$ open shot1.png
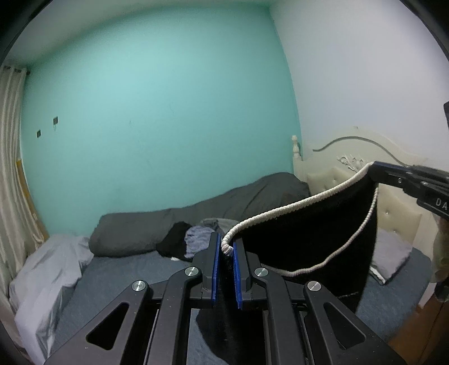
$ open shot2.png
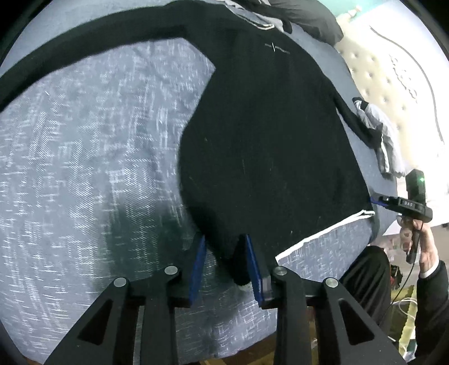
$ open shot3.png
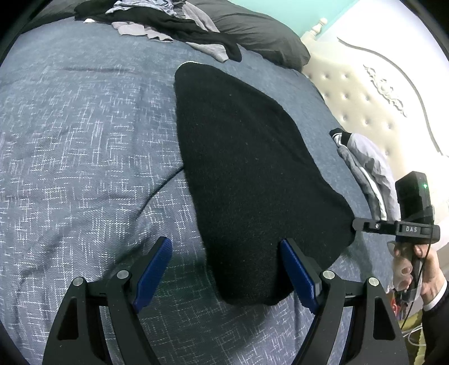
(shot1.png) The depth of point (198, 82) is 1.210 m.
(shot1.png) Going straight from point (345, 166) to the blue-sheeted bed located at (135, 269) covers 1.581 m.
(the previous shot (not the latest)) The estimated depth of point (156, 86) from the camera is 0.158 m.
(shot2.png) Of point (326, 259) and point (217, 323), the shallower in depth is point (217, 323).
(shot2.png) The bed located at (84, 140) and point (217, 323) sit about 0.205 m from each other.
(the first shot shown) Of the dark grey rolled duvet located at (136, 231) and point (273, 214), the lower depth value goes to point (273, 214).
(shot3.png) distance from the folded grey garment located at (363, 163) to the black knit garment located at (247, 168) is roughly 0.510 m
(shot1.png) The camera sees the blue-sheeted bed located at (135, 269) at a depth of 0.911 m.
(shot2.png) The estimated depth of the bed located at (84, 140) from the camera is 0.111 m.
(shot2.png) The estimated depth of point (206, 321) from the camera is 0.122 m.
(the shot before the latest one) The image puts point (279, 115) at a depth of 0.231 m.
